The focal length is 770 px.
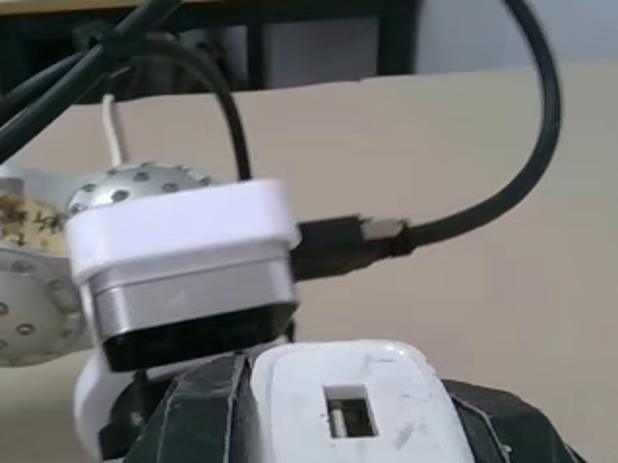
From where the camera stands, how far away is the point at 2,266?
0.24 meters

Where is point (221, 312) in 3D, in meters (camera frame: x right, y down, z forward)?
(-0.019, 0.017, 0.162)

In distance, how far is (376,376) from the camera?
0.274 feet

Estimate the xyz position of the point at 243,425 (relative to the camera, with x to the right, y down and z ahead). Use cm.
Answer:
(-0.7, 2.0, 7.6)

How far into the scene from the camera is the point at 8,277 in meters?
0.24

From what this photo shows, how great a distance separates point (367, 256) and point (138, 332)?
0.204 ft

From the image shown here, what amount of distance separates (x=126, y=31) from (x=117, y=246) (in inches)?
2.18

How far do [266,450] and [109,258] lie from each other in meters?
0.09

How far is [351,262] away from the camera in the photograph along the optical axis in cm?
19.2

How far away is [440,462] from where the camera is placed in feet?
0.24

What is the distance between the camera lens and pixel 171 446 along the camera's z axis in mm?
70

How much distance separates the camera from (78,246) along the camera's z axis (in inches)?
6.19

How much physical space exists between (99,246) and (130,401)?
0.236ft

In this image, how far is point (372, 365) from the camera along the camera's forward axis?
86mm

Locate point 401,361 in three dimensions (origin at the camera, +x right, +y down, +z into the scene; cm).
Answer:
(1.0, 1.5, 8.6)

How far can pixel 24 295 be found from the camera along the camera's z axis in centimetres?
24.4
